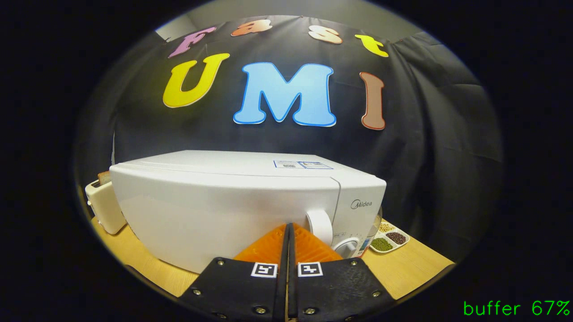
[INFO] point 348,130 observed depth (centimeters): 48.1
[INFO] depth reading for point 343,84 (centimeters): 44.7
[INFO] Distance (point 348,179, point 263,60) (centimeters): 57.1
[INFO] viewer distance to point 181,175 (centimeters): 11.5
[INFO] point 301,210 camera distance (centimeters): 13.0
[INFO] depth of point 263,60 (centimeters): 40.9
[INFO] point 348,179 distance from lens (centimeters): 14.5
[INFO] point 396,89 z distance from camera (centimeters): 48.0
